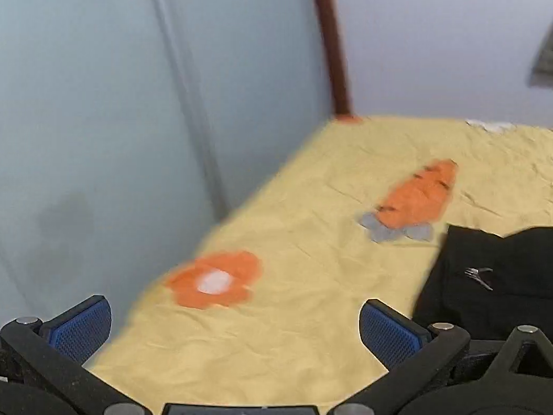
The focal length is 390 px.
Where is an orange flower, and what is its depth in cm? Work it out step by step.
Pixel: (214, 278)
Endpoints: (167, 285), (258, 275)
Apparent size = √((258 - 167)² + (285 - 275)²) = 92 px
Physical size ≈ 10.5 cm
Depth = focal length × physical size / apparent size = 390 × 10.5 / 92 = 44.5 cm
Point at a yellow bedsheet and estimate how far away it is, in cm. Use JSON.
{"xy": [287, 345], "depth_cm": 33.4}
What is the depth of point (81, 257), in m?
0.607
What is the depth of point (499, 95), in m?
1.136
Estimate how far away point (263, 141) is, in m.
1.069
